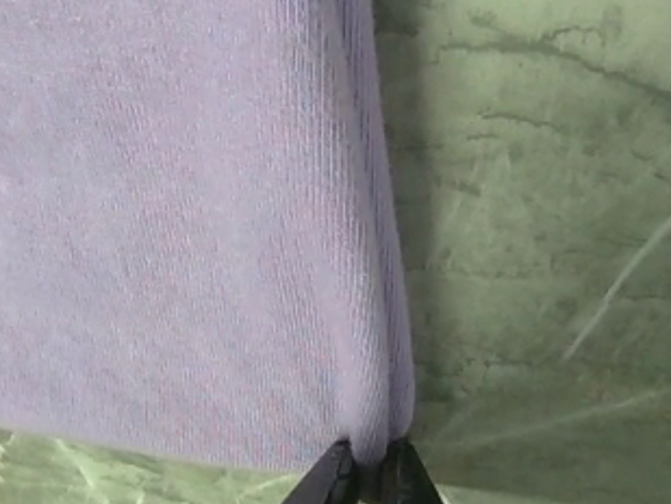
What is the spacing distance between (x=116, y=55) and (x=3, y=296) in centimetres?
6.3

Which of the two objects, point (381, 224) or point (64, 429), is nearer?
point (381, 224)

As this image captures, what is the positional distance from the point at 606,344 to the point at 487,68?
4.2 centimetres

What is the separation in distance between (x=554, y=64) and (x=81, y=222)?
3.12 inches

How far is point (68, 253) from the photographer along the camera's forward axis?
0.14 metres

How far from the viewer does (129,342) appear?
15.4cm

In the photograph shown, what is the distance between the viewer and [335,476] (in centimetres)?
12.5

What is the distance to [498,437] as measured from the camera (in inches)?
5.26

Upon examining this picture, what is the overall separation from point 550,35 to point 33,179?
82 millimetres

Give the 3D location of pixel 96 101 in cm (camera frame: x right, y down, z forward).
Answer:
(-3.2, -2.0, 12.0)

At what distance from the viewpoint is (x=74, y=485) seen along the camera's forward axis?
0.20 meters

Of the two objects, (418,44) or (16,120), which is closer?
(418,44)

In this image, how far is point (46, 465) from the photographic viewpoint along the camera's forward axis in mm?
201

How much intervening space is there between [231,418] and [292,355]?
2.6 centimetres

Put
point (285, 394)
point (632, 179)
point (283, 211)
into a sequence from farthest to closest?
point (285, 394) → point (283, 211) → point (632, 179)

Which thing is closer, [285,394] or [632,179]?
[632,179]

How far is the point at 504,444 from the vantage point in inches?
5.27

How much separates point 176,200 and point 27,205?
2.8cm

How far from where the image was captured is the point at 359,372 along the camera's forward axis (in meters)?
0.13

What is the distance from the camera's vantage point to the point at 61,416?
17.9cm

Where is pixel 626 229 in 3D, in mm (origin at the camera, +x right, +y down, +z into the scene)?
(35, -3, 100)

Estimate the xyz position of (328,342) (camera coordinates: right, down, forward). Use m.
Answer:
(-0.001, 0.014, 0.133)

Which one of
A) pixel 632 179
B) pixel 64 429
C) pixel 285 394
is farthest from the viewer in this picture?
pixel 64 429
